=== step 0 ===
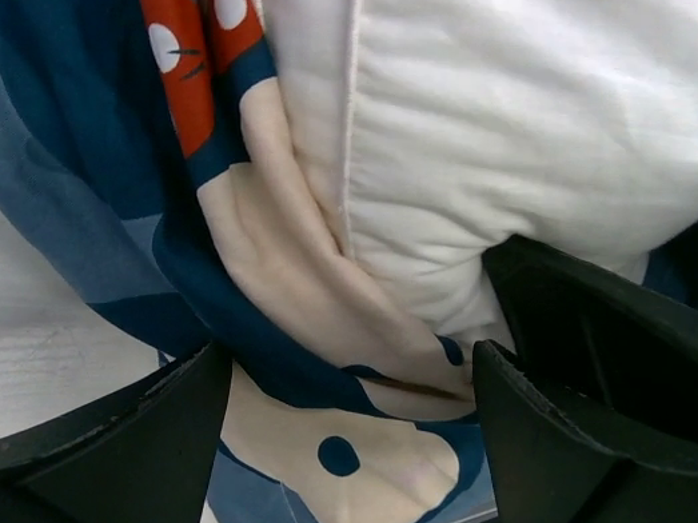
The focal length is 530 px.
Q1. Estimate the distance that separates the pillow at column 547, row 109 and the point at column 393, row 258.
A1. Close to 47 millimetres.

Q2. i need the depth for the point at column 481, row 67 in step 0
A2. About 102 millimetres.

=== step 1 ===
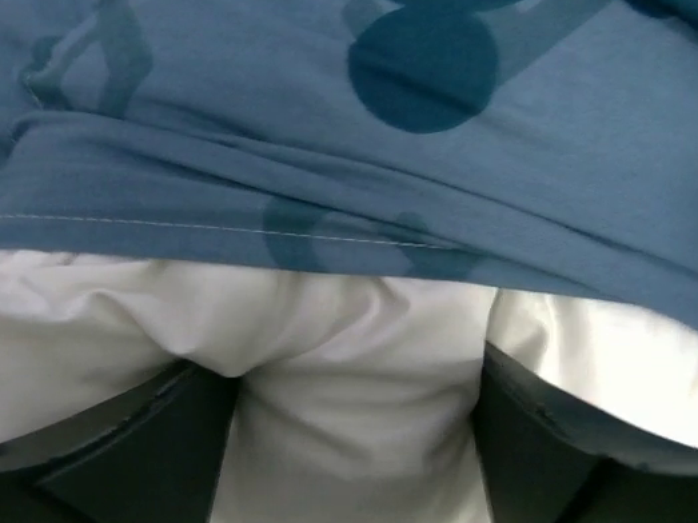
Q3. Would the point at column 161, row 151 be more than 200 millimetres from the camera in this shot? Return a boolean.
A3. False

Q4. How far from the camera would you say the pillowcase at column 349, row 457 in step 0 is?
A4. I'd say 178 millimetres.

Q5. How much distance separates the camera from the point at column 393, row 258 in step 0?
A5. 126 millimetres or so.

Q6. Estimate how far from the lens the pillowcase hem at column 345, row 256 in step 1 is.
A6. The depth is 117 millimetres.

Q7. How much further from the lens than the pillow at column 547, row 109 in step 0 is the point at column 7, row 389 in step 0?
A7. That's about 91 millimetres.

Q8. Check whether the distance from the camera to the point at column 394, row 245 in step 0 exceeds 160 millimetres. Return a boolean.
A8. False

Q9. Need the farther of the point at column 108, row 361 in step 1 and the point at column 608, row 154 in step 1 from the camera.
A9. The point at column 608, row 154 in step 1 is further away.

